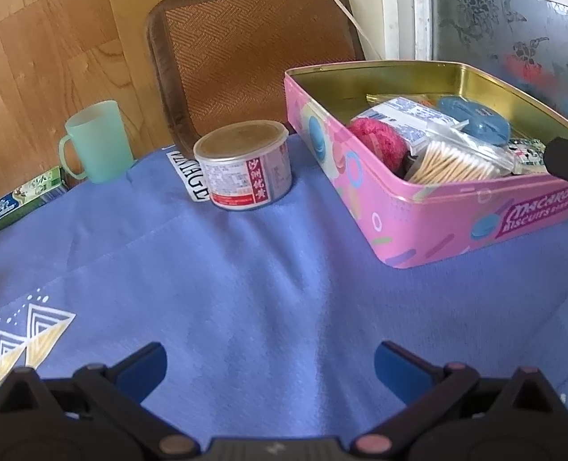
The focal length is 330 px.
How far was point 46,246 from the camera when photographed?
0.303m

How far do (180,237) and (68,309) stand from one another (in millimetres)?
114

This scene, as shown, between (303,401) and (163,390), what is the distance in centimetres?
8.2

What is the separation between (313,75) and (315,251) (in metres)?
0.274

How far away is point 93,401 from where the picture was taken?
2.59 inches

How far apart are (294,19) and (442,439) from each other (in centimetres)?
56.2

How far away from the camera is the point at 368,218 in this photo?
23.1 cm

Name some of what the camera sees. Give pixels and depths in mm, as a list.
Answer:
- blue tablecloth (250, 292): 217 mm
- green mug (98, 142): 377 mm
- round can (243, 164): 260 mm
- pink biscuit tin (446, 225): 197 mm
- toothpaste box (20, 205): 375 mm
- blue plastic case (475, 120): 300 mm

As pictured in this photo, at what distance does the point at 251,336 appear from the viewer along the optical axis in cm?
19.1

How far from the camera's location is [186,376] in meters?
0.174

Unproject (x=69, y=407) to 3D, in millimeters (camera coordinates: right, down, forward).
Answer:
(-62, 50, 71)

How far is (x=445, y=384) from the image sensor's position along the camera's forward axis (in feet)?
0.248

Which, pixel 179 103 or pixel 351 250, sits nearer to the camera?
pixel 351 250

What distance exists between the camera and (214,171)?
0.880 ft

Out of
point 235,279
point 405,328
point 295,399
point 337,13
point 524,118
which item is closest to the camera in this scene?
point 295,399

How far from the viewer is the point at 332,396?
0.518 ft

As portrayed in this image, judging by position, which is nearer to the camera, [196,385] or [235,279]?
[196,385]

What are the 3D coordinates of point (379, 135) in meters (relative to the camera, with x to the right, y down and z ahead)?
(0.083, -0.084, 0.275)
